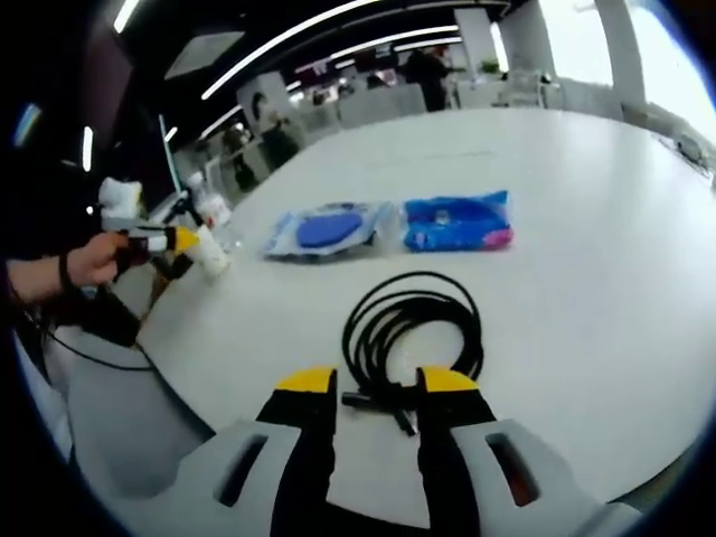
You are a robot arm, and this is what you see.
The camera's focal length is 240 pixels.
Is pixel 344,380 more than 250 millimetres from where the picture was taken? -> No
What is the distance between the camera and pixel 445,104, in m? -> It's about 2.116 metres away.
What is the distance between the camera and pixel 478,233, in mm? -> I'd estimate 241 millimetres.
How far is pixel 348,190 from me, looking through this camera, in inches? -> Somewhere near 17.7 inches.
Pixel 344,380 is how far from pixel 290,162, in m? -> roughly 0.883 metres
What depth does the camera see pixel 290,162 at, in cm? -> I'd say 85.0 centimetres.
